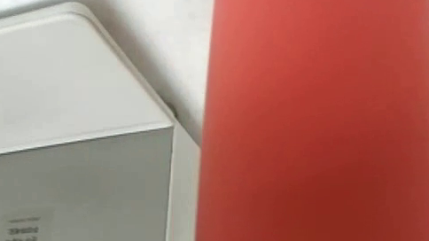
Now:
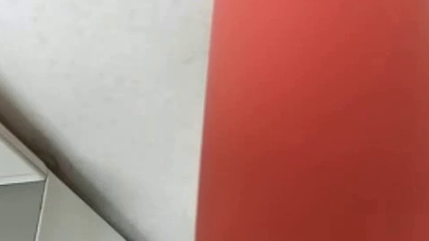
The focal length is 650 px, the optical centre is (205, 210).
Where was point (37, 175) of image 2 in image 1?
[167, 122]
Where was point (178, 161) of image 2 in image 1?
hidden
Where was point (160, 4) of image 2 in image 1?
out of view
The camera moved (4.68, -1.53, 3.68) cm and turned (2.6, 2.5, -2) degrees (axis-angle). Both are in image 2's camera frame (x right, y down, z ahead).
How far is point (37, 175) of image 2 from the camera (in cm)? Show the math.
Match in image 1: (167, 122)
Lens distortion: small
Corrected for the turn = (167, 122) rotated by (-2.6, -2.5, 2) degrees = (141, 150)
Disparity in x = 141 - 37 = 104 px
Pixels from centre = 141 - 205 = -64 px
Depth = (focal length * move right - pixels from centre * move ahead) / disparity = (650 * 4.68 - (-64) * 3.68) / 104 = (3042 - (-235.52)) / 104 = 3277.52 / 104 = 31.5 cm
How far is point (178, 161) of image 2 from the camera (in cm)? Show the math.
Match in image 1: hidden, so can't triangulate
Estimated depth ~ 33.9 cm
